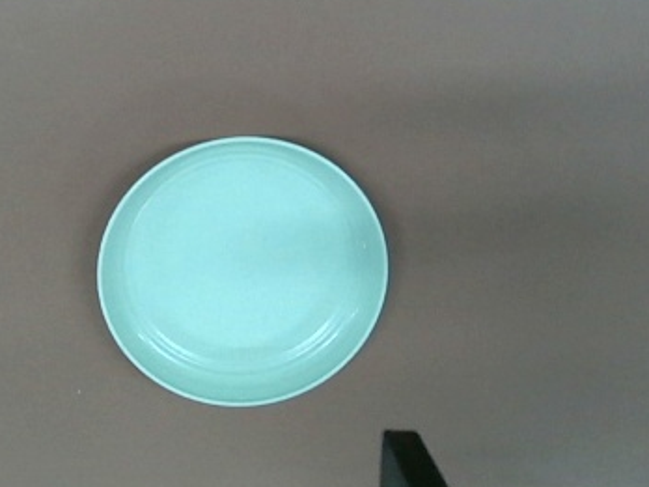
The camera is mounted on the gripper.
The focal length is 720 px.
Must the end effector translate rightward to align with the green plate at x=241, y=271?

Yes.

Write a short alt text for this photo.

Empty mint-green plate on a plain grey-brown surface

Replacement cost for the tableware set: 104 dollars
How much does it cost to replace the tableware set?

104 dollars

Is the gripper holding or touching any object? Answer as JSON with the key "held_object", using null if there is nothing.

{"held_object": null}

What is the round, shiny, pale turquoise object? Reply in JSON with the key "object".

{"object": "plate"}

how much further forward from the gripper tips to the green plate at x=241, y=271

Approximately 34.8 centimeters.

